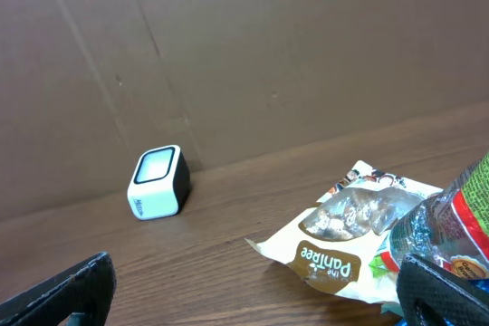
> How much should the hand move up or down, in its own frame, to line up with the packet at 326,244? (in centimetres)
13.4 down
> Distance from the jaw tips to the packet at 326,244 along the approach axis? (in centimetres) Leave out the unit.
17.0
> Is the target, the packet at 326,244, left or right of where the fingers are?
right
